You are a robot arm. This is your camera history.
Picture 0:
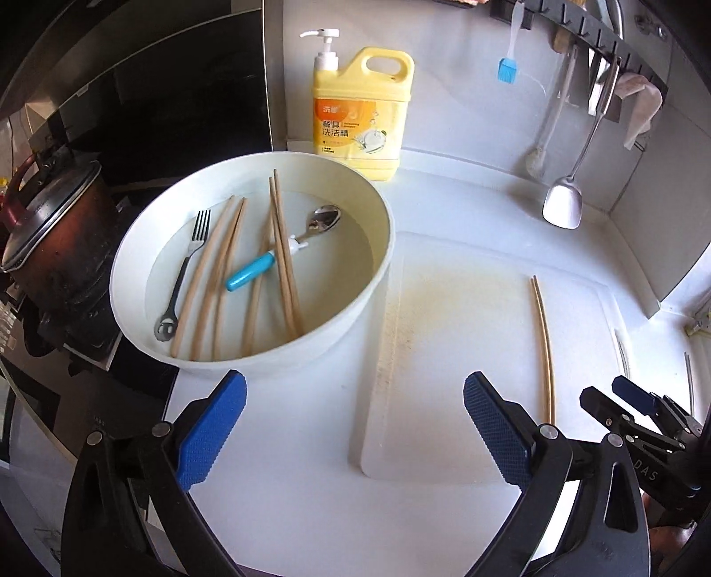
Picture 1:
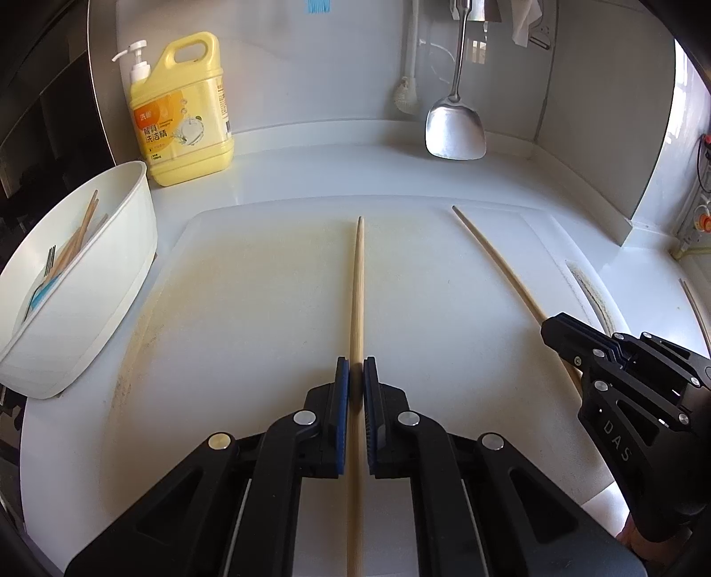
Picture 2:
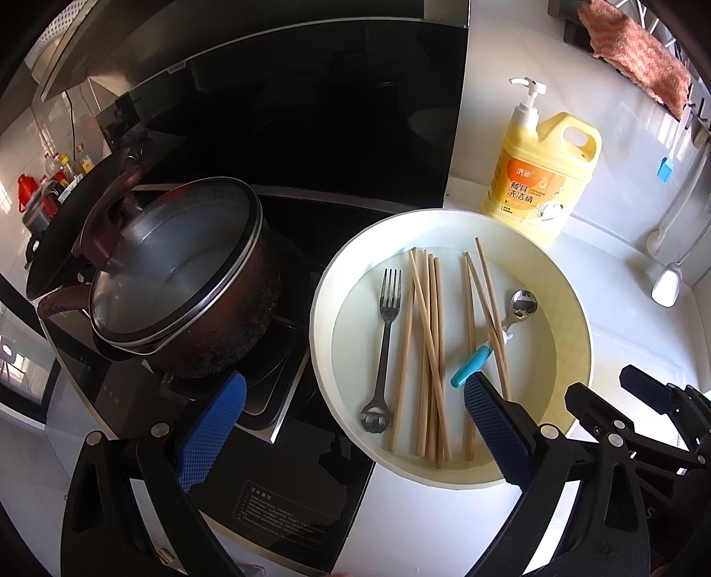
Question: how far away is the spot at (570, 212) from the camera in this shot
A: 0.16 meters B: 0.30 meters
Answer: B: 0.30 meters

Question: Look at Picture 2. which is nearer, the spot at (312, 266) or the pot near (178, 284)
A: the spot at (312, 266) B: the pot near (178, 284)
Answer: B: the pot near (178, 284)

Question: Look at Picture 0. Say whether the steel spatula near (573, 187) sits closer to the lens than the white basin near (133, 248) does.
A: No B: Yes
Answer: A: No

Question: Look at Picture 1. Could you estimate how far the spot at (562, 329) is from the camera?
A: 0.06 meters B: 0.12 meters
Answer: B: 0.12 meters

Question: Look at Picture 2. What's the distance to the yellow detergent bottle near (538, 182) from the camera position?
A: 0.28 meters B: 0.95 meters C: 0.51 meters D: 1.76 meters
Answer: A: 0.28 meters

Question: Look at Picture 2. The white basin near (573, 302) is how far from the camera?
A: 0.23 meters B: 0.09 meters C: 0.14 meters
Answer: A: 0.23 meters

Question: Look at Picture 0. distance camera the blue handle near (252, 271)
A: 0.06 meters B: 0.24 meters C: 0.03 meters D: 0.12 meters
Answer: B: 0.24 meters

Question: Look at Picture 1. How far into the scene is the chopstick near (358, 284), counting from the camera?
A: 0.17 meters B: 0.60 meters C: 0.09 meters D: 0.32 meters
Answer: A: 0.17 meters

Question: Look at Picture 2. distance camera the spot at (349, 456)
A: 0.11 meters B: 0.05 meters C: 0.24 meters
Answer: C: 0.24 meters

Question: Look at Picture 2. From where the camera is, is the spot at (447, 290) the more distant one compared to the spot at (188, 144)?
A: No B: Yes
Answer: A: No

